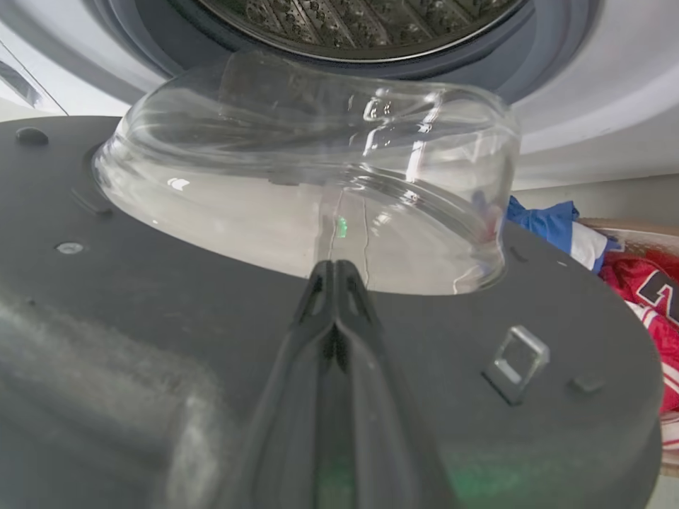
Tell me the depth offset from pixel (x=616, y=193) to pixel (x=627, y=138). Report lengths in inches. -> -6.1 inches.
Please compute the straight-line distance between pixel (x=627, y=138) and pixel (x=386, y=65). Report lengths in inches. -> 10.2 inches.
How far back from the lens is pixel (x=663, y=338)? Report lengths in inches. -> 13.1 inches.
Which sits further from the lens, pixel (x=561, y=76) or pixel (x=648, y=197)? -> Pixel (x=648, y=197).
